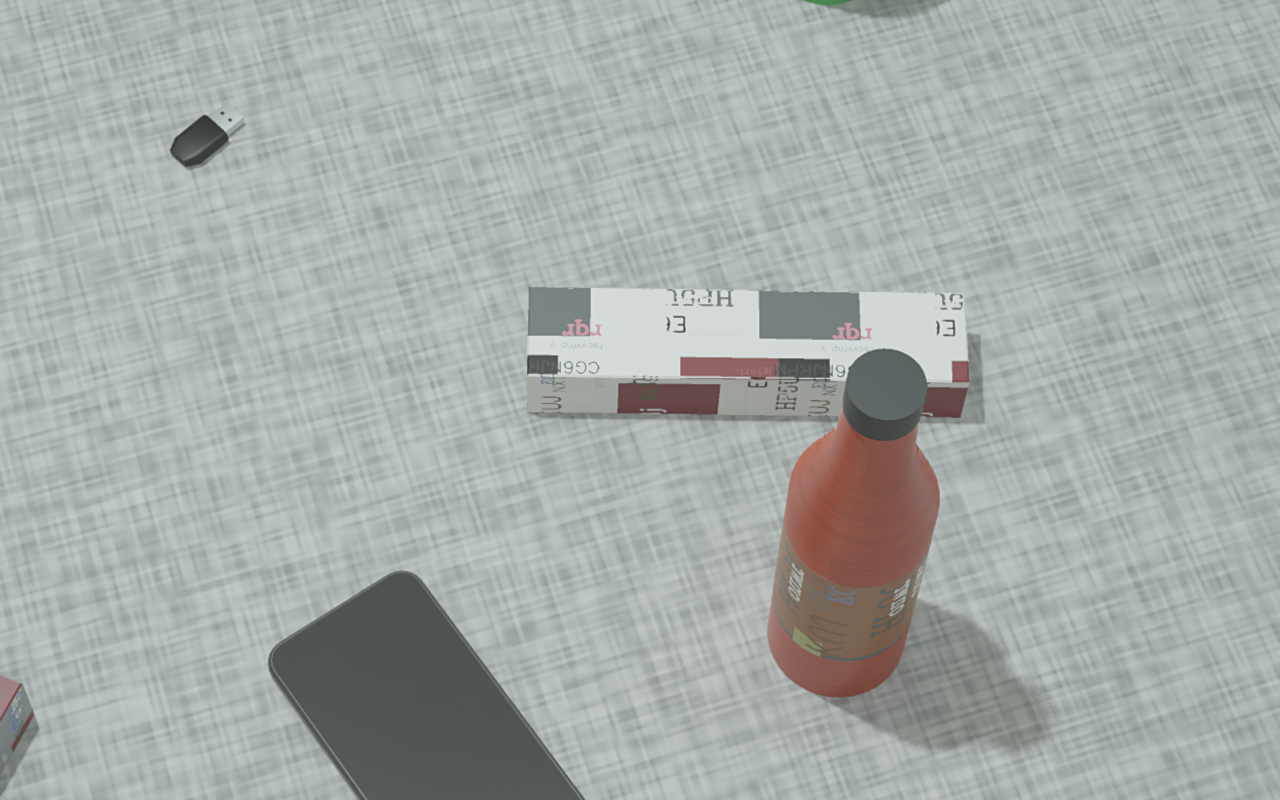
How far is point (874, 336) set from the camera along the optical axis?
1.39 m

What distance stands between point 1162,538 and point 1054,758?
11.7 cm

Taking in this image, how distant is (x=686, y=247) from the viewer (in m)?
1.45

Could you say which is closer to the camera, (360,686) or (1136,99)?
(360,686)

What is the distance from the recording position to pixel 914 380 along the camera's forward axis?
1.16 m

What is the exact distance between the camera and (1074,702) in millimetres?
1353

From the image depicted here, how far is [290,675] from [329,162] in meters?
0.26

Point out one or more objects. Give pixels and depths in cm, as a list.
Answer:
- plug (205, 136): 146.4 cm
- bottle (856, 535): 121.9 cm

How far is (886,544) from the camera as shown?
4.012 feet

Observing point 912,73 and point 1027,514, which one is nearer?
point 1027,514

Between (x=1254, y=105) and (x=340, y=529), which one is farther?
(x=1254, y=105)

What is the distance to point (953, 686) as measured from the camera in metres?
1.35

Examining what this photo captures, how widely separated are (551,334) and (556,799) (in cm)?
20.9

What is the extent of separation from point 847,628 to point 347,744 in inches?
8.59

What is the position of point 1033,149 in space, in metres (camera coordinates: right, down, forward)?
(0.185, -0.118, 1.482)

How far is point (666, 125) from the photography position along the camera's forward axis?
1.48 metres

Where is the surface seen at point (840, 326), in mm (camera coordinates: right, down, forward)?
(89, -33, 1395)

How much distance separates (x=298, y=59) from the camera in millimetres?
1495
